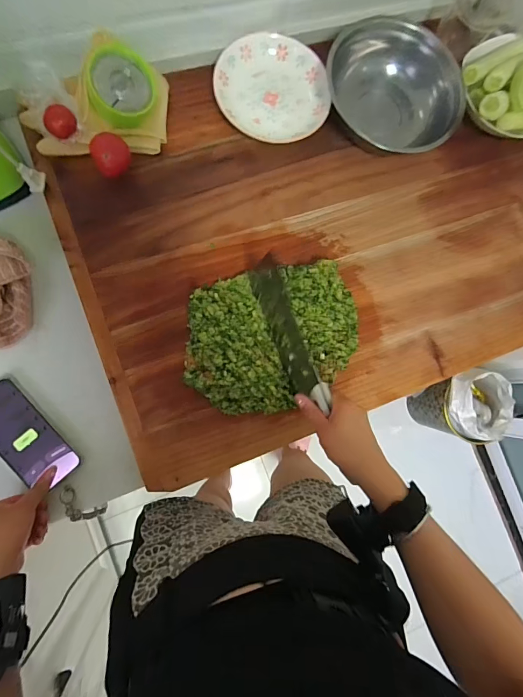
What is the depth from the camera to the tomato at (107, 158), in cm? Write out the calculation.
Edge pixels: (110, 133), (110, 178)
Actual size across the view ≈ 6.3 cm
Size in pixels = 178 - 133 = 45 px
Focal length ≈ 360 px
Distance from the camera = focal length × actual size / size in pixels = 360 × 6.3 / 45 = 50.4 cm
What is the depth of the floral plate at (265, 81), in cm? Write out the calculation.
Edge pixels: (212, 90), (329, 90)
Actual size across the view ≈ 18.2 cm
Size in pixels = 329 - 212 = 117 px
Distance from the camera = focal length × actual size / size in pixels = 360 × 18.2 / 117 = 56.0 cm
